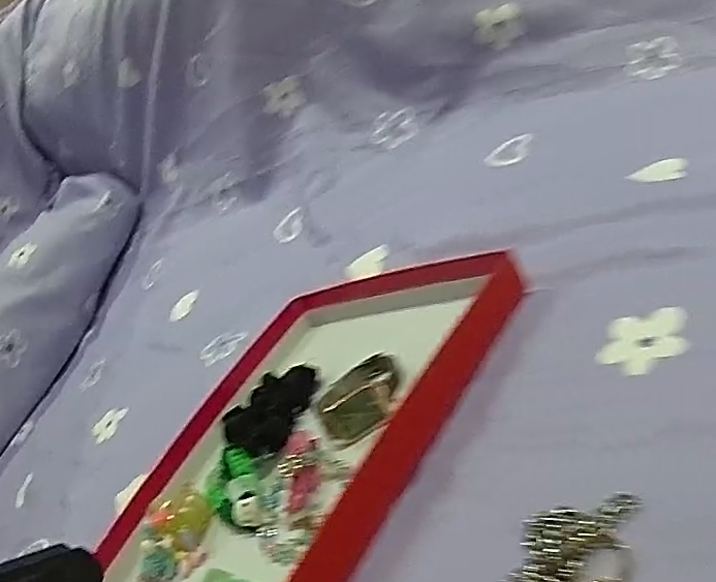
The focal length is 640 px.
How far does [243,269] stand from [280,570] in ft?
1.303

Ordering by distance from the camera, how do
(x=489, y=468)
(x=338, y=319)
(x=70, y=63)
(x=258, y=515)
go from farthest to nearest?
(x=70, y=63)
(x=338, y=319)
(x=258, y=515)
(x=489, y=468)

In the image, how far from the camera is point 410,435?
287 mm

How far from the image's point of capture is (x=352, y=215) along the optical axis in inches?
22.69

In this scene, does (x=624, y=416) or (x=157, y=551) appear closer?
(x=624, y=416)

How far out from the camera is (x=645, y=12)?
1.525ft

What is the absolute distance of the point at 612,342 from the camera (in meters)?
0.285

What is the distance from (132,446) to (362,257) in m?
0.249

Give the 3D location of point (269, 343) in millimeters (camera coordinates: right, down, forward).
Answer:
(-69, 39, 491)

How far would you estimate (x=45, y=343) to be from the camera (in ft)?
2.531

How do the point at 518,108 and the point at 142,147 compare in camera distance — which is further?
the point at 142,147

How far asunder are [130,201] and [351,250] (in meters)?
0.486

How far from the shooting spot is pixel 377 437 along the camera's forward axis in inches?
10.79

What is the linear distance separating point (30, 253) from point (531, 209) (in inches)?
27.21

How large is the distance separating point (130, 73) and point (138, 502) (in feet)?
1.936

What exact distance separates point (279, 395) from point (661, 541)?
26.8 centimetres

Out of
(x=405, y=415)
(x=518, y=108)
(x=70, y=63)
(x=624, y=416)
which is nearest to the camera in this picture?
(x=624, y=416)

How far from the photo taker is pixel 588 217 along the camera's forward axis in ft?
1.241

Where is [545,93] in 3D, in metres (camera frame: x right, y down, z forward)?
(0.149, -0.175, 0.514)

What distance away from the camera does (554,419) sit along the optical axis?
267 mm

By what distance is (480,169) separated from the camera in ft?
1.635

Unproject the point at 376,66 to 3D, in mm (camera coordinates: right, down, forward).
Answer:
(9, -221, 599)

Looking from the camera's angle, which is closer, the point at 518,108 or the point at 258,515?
the point at 258,515
